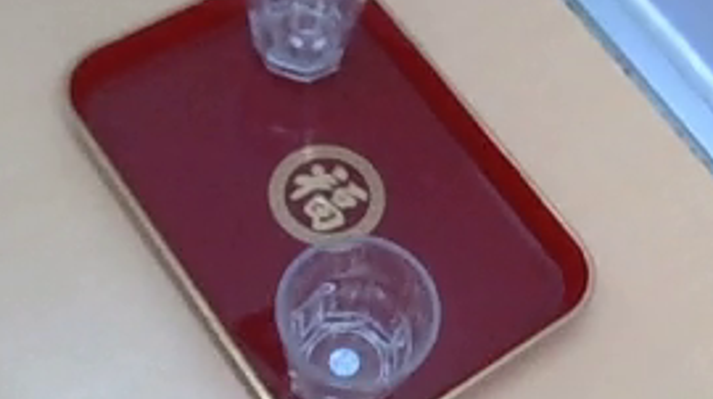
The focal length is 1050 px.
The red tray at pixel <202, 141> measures 6.6 inches across.
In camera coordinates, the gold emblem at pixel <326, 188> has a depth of 19.8 inches.
